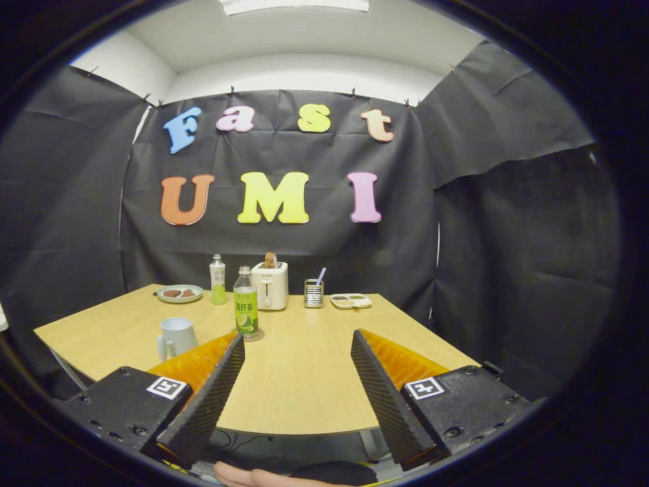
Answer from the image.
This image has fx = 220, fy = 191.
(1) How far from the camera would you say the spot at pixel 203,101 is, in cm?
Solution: 97.0 cm.
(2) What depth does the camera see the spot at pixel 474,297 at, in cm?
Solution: 80.4 cm.
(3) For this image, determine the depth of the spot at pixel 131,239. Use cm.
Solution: 86.9 cm.
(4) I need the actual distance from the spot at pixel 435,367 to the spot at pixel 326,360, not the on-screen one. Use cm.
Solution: 40.3 cm.
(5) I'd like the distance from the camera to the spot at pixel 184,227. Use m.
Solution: 0.949 m.
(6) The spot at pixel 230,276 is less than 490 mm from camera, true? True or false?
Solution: False.
